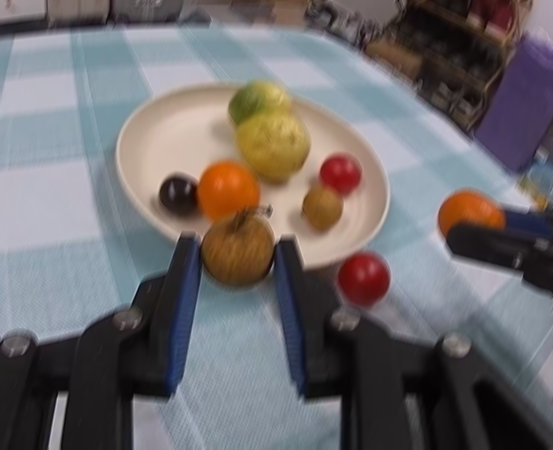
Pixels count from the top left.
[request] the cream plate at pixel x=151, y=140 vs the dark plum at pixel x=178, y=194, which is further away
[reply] the cream plate
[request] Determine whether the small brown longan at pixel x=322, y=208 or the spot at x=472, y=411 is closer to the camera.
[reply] the spot at x=472, y=411
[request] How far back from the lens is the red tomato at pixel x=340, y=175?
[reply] 268 mm
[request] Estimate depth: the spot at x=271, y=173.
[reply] 255 mm
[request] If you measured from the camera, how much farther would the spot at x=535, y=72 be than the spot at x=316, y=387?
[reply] 1022 mm
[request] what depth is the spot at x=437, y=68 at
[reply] 1543 mm
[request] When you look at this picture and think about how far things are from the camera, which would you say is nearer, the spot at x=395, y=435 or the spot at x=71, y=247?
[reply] the spot at x=395, y=435
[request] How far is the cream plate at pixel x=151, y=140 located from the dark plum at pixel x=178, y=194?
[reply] 73 mm
